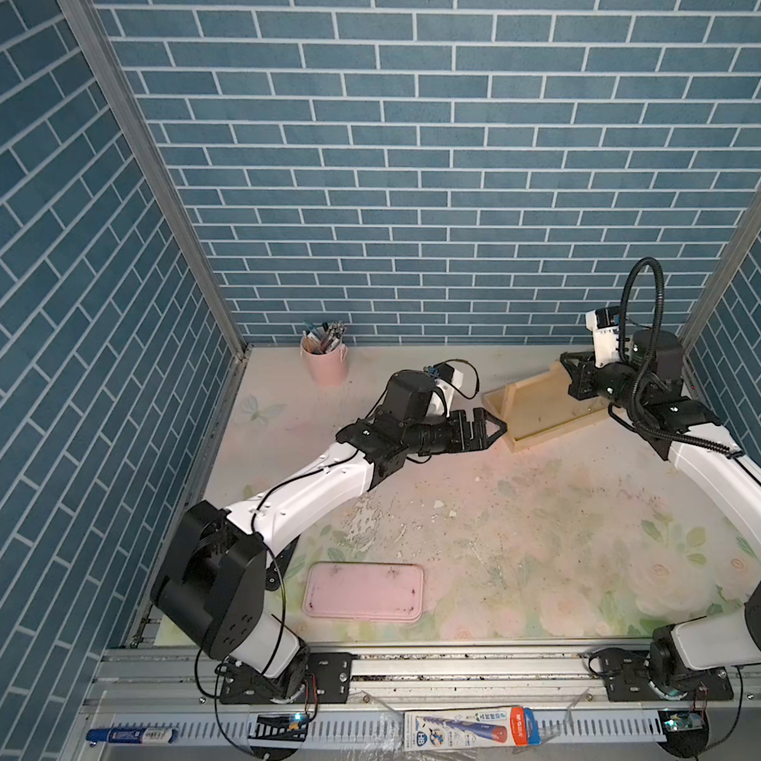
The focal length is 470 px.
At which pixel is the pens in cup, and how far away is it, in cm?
(316, 340), 110.2 cm
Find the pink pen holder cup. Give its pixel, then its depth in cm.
(329, 369), 111.3 cm
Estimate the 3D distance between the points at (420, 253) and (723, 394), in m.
0.791
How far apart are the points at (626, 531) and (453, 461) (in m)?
0.375
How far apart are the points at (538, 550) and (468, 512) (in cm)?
15.2
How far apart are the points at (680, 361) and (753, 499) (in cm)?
20.0
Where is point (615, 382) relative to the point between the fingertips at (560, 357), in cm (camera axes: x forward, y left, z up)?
-12.5, -5.1, -4.7
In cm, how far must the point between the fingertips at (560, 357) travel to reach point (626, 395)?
17.0
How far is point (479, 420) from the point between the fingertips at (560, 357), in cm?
22.0
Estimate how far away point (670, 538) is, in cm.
91.1
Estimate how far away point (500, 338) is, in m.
1.258
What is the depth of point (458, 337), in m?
1.259
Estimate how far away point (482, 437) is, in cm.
70.9
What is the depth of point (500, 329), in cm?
123.6
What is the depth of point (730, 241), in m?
1.037
